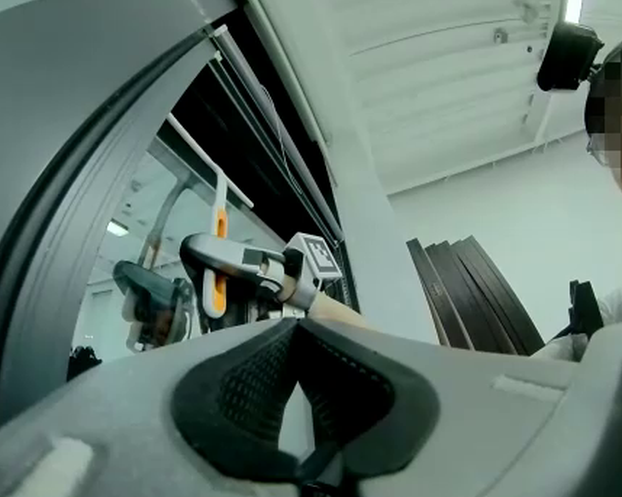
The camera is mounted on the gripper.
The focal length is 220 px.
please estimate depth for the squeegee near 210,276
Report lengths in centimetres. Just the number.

20.0

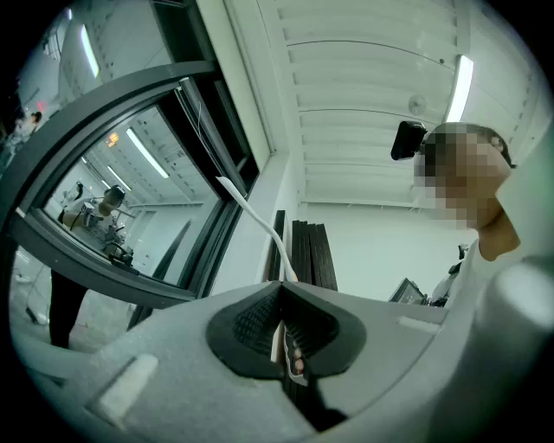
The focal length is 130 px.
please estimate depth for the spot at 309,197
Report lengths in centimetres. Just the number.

188.9

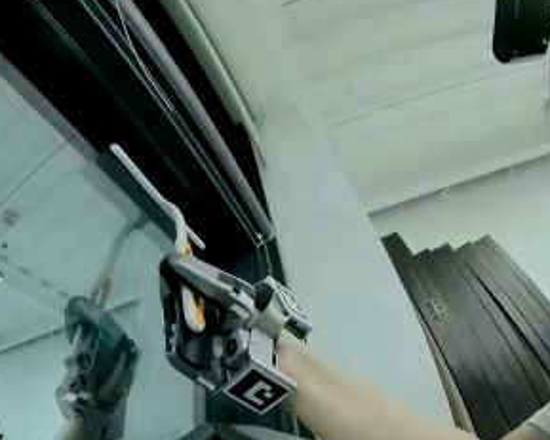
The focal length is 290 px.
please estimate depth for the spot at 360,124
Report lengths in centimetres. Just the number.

173.8

